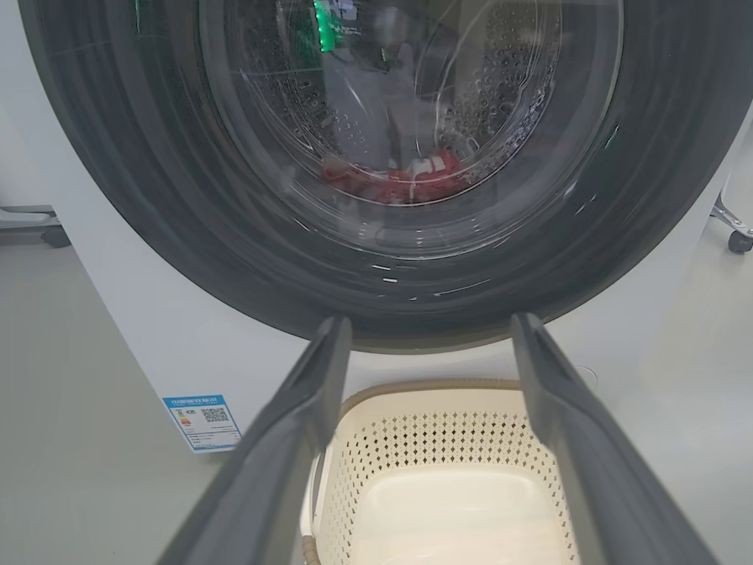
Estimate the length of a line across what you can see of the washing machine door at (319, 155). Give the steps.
Physical size ≈ 43.9 cm
Edges: (79, 155), (725, 155)
Size in the image = 725 − 79 = 646 px
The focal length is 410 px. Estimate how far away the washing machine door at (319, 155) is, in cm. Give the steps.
Distance = focal length × physical size / size in the image = 410 × 43.9 / 646 = 27.9 cm
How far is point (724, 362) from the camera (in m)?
0.685
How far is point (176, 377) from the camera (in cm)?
41.5
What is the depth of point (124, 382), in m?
0.616
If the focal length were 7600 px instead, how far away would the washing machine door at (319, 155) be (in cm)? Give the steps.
Distance = focal length × physical size / size in the image = 7600 × 43.9 / 646 = 516.5 cm
